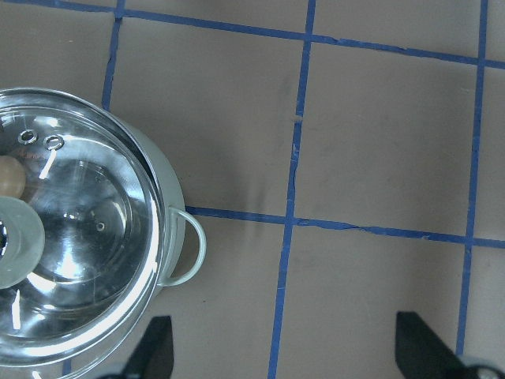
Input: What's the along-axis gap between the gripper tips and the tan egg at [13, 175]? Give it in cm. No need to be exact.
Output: 23 centimetres
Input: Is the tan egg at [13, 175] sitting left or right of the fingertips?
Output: left
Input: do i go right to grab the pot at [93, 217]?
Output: no
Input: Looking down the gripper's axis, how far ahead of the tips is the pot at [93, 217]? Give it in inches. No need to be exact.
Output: 10 inches
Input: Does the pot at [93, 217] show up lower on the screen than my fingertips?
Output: no
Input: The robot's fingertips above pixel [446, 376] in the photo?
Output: yes
